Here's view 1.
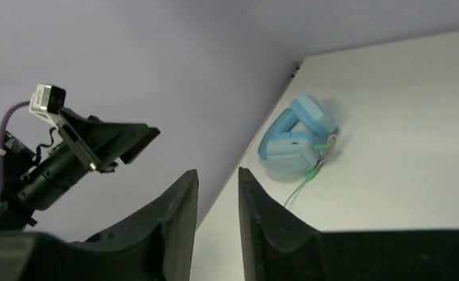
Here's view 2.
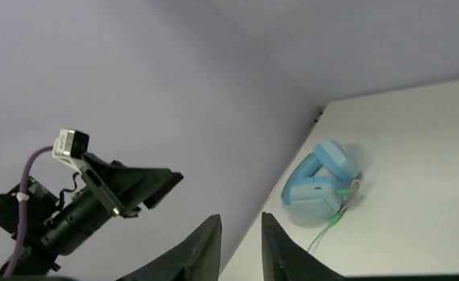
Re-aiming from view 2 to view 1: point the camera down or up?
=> Down
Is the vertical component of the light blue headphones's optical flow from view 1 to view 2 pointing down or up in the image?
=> Down
